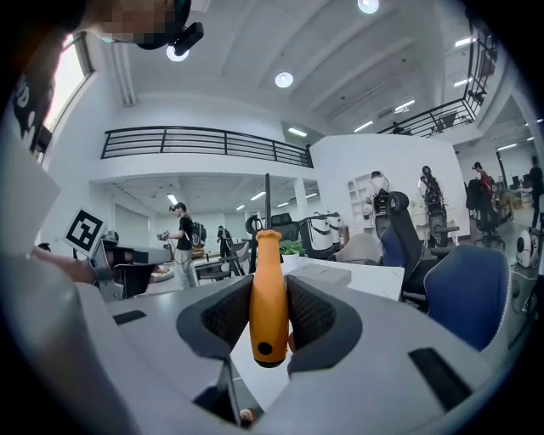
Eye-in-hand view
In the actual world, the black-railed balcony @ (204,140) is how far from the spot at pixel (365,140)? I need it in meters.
Close to 4.051 m.
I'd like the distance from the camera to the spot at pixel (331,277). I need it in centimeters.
Somewhere near 44.4 cm.
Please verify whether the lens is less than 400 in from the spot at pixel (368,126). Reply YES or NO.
YES.
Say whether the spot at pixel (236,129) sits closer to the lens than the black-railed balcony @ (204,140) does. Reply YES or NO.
NO.
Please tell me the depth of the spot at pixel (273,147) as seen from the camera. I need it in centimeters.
Around 367.0 cm.
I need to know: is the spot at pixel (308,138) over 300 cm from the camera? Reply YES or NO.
YES.
